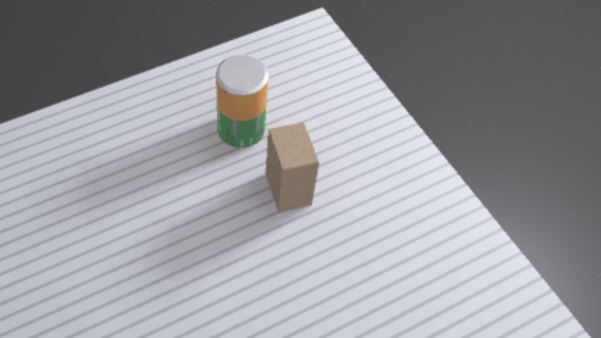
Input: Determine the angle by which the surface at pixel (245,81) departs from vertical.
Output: ~90°
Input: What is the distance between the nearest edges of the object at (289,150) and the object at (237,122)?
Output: ~4.5 cm
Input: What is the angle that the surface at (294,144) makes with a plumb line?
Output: ~90°
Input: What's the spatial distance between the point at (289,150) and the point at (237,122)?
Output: ~10.2 cm
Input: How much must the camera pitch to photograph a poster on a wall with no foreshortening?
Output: ~56°
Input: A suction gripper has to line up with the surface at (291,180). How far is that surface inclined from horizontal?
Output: ~90°
